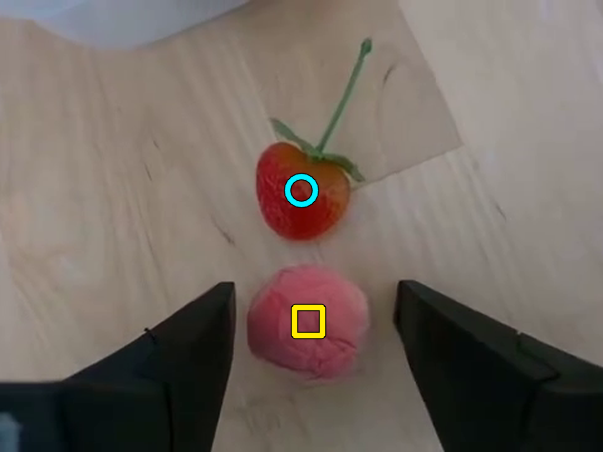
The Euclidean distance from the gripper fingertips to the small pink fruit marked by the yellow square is 1.9 centimeters.
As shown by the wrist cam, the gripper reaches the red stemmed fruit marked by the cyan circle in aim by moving up.
